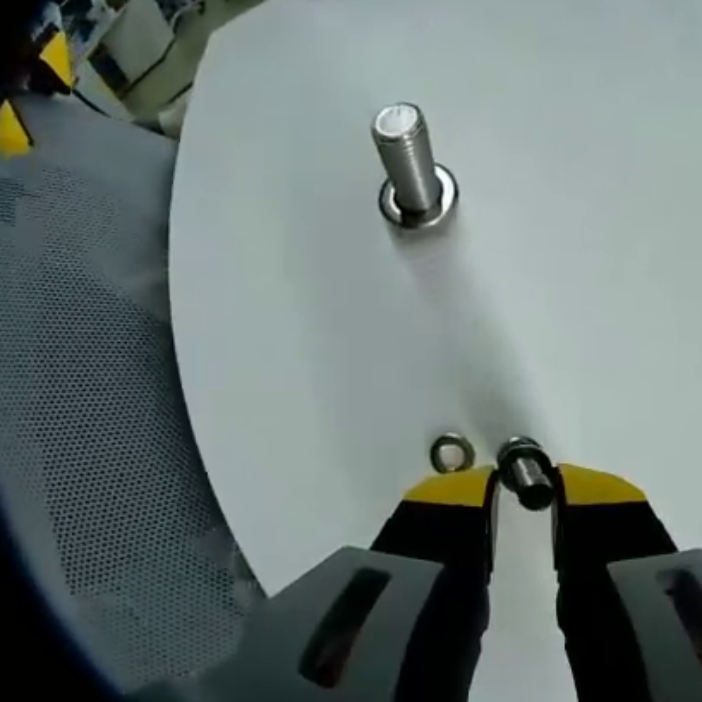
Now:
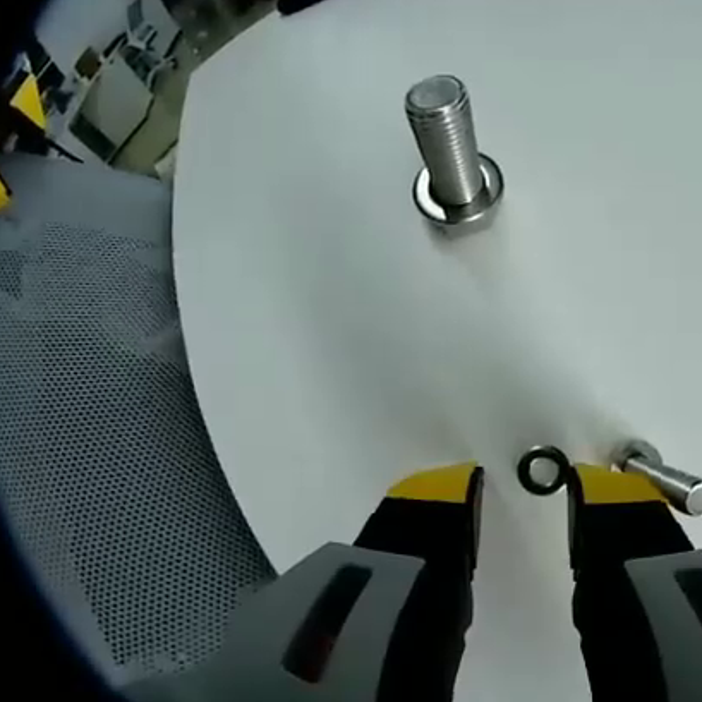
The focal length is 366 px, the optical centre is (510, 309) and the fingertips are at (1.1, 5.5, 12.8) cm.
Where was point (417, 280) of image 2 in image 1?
[375, 274]
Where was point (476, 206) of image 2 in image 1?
[432, 213]
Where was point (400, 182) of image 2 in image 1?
[371, 184]
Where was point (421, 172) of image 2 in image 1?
[388, 181]
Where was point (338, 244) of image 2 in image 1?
[314, 232]
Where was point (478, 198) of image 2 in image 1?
[434, 206]
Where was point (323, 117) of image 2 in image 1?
[320, 106]
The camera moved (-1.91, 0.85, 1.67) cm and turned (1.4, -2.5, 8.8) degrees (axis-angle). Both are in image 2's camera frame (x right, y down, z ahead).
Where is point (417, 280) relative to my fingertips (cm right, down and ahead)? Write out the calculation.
Match in image 1: (375, 274)
Lens distortion: too large to triangulate
Estimated depth ~ 14.4 cm
Right of the camera = (x - centre x) * depth / focal length = (417 - 510) * 14.4 / 366 = -3.7 cm
Down from the camera = (y - centre y) * depth / focal length = (280 - 309) * 14.4 / 366 = -1.1 cm
Offset = (right, down, depth) - fingertips = (-3.7, -1.1, 14.4) - (1.1, 5.5, 12.8) = (-4.8, -6.6, 1.6) cm
Between the fingers? no
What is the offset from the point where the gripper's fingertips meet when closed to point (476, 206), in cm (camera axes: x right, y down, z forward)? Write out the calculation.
Match in image 1: (432, 213)
Lens distortion: small
With the camera's turn undone = (432, 213) rotated by (-1.4, 2.5, -8.8) degrees = (436, 235)
Parallax in x = 436 - 476 = -40 px
Pixels from centre = 436 - 510 = -74 px
Depth = (focal length * move right - pixels from centre * move ahead) / parallax = (366 * (-1.91) - (-74) * 1.67) / (-40) = (-699.06 - (-123.58)) / (-40) = -575.48 / (-40) = 14.4 cm
Right of the camera ~ -1.4 cm
Down from the camera ~ -4.2 cm
Offset = (right, down, depth) - fingertips = (-1.4, -4.2, 14.4) - (1.1, 5.5, 12.8) = (-2.5, -9.7, 1.6) cm
Between the fingers? no
